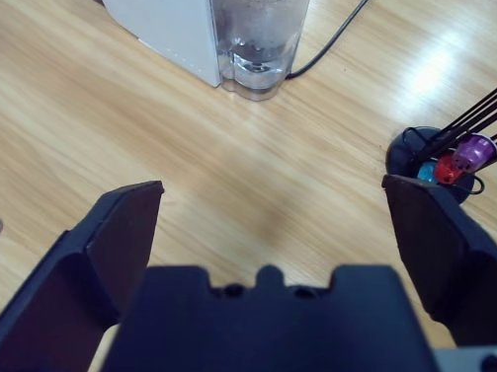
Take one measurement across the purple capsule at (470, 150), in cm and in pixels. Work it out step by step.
Actual span ≈ 3.0 cm
Edge pixels: (462, 140), (483, 165)
Apparent span = √((483 − 462)² + (165 − 140)²) = 33 px
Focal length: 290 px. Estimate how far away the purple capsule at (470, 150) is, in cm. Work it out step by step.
Depth = focal length × actual span ÷ apparent span = 290 × 3.0 ÷ 33 = 26.4 cm
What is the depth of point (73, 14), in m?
0.394
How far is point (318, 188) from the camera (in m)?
0.357
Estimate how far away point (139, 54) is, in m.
0.386
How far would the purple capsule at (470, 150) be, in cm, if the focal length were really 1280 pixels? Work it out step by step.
Depth = focal length × actual span ÷ apparent span = 1280 × 3.0 ÷ 33 = 116.4 cm
